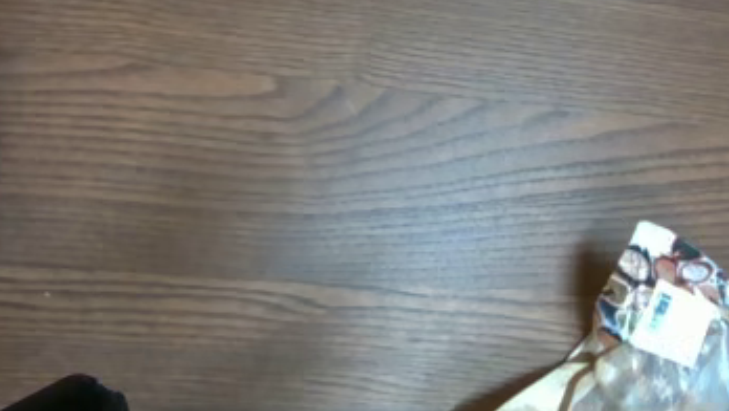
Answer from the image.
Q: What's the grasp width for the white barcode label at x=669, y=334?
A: 3.6 centimetres.
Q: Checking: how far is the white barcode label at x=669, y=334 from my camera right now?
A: 38.7 centimetres.
